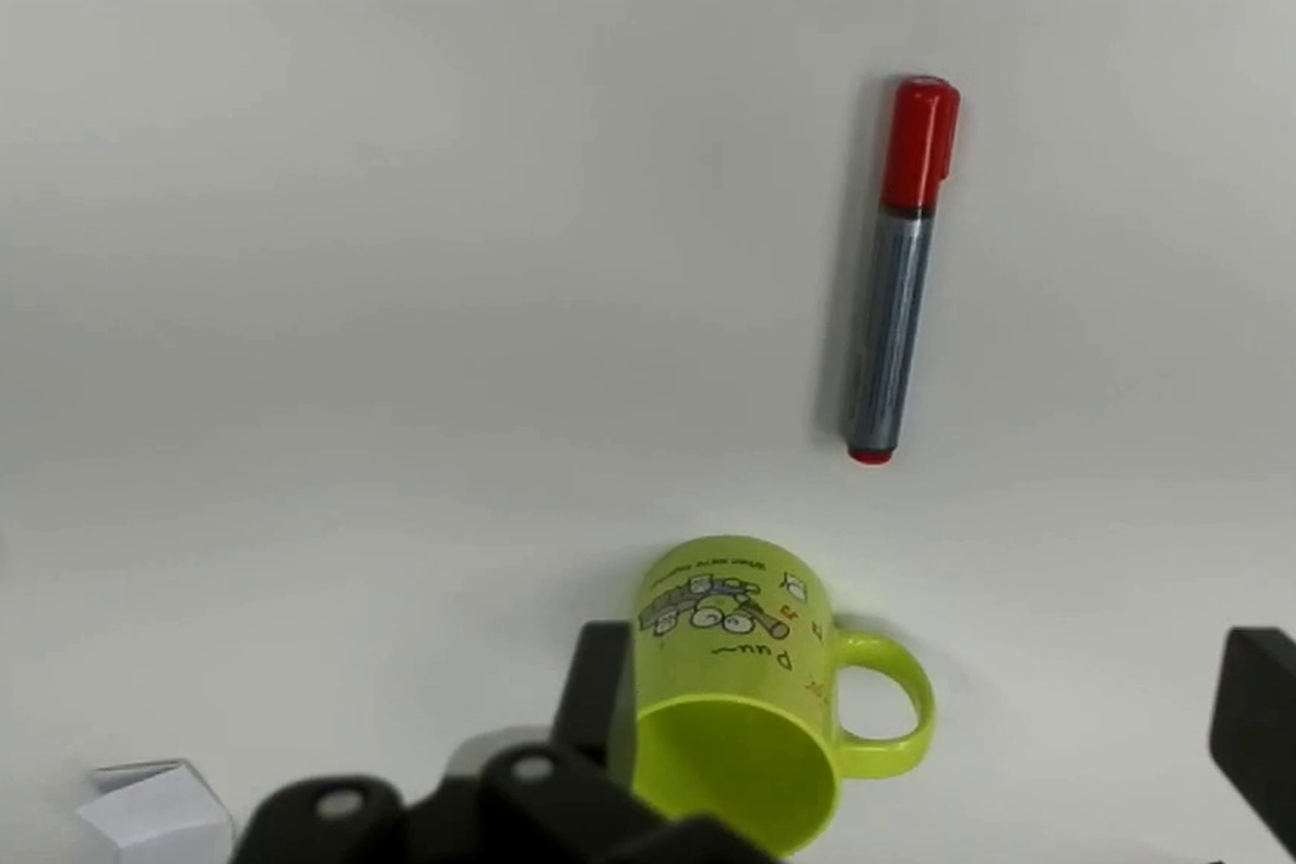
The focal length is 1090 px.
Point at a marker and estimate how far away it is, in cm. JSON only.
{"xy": [923, 93], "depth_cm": 32.5}
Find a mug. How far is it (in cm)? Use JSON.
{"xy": [740, 645], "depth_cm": 37.6}
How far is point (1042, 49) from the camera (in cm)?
32.9
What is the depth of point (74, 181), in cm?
36.8
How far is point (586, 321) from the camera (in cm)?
38.6
